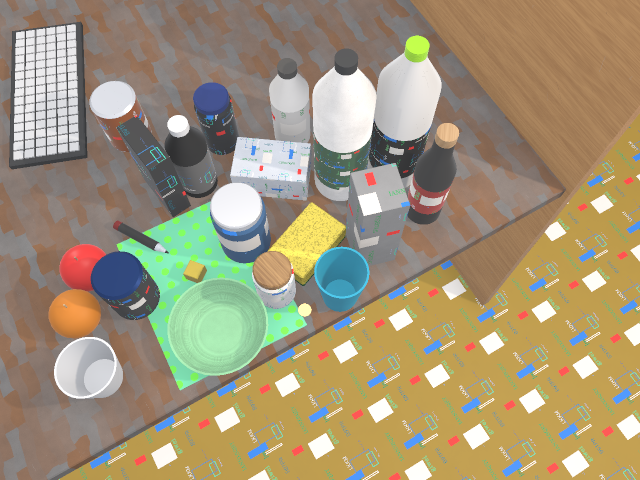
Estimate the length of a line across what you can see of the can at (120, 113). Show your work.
Physical span ≈ 7.1 cm
Edges: (101, 125), (139, 103)
Span in the image = √((139 - 101)² + (125 - 103)²) = 44 px
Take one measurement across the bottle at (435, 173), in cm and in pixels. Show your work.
Physical span ≈ 5.8 cm
Edges: (415, 167), (453, 179)
Span in the image = √((453 - 415)² + (179 - 167)²) = 40 px
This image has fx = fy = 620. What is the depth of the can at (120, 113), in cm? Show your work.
Distance from the camera = focal length · physical span / span in the image = 620 · 7.1 / 44 = 100.0 cm
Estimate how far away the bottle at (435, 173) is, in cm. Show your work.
Distance from the camera = focal length · physical span / span in the image = 620 · 5.8 / 40 = 89.9 cm
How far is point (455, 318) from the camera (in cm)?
162.8
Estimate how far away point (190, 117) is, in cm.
112.0
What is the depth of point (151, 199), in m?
1.055
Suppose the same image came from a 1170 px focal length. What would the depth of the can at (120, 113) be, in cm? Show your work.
Distance from the camera = focal length · physical span / span in the image = 1170 · 7.1 / 44 = 188.8 cm
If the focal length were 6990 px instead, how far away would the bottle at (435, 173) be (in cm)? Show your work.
Distance from the camera = focal length · physical span / span in the image = 6990 · 5.8 / 40 = 1013.5 cm
